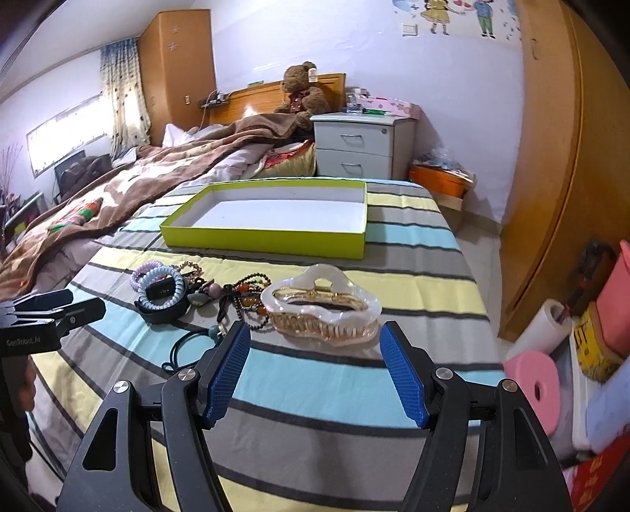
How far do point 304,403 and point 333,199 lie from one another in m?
0.304

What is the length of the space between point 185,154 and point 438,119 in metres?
1.462

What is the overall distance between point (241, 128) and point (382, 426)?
4.634 feet

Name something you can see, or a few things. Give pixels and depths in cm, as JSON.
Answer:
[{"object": "lime-green tray", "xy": [267, 236], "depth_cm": 26.0}]

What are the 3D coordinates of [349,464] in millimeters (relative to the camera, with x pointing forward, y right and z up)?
(107, 22, -120)

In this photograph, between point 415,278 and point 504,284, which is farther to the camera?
point 504,284

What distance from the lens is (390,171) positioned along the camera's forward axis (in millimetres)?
972

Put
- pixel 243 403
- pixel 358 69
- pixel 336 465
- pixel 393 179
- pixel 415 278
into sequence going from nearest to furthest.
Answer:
pixel 336 465 → pixel 243 403 → pixel 415 278 → pixel 393 179 → pixel 358 69

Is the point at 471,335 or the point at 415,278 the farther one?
the point at 415,278

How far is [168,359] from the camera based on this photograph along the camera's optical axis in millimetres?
169

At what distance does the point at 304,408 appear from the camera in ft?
0.462

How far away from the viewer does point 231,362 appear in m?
0.087

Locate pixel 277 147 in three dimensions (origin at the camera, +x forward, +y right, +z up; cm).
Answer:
(110.3, -17.7, 58.4)

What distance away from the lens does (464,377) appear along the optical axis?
14.2cm

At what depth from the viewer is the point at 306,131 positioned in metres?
1.136

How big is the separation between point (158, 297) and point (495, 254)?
139.7cm

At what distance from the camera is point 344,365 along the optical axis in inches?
6.49

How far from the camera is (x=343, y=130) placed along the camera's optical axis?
3.147 ft
